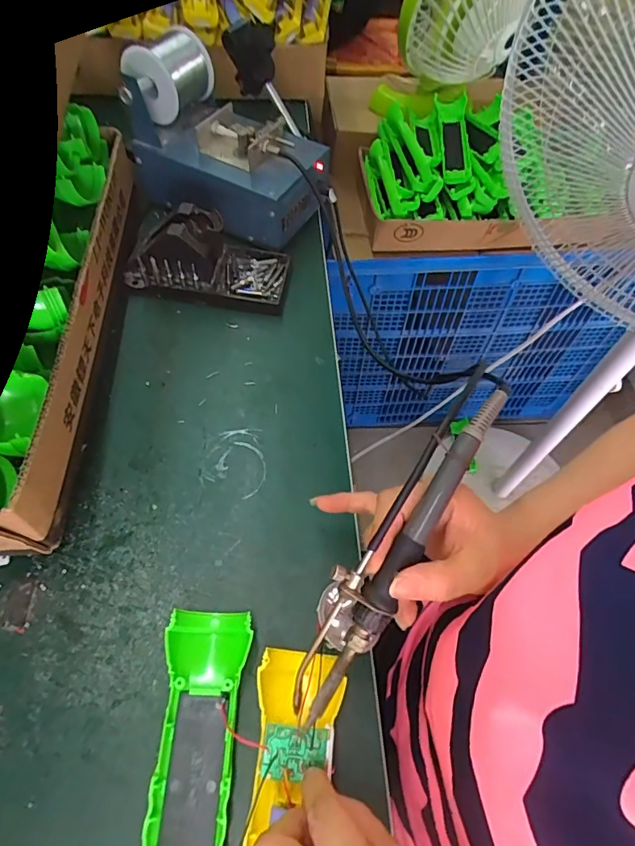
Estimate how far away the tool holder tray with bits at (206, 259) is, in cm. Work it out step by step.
Opposite edges: (134, 245), (289, 273)
Physical span across the view ≈ 15.4 cm
Span in the image = √((289 - 134)² + (273 - 245)²) = 158 px
Focal length ≈ 460 px
Distance = focal length × physical span / span in the image = 460 × 15.4 / 158 = 44.8 cm
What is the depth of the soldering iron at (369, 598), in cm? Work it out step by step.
Opposite edges: (502, 381), (302, 725)
Physical span across the view ≈ 21.3 cm
Span in the image = √((502 - 302)² + (725 - 381)²) = 398 px
Distance = focal length × physical span / span in the image = 460 × 21.3 / 398 = 24.6 cm
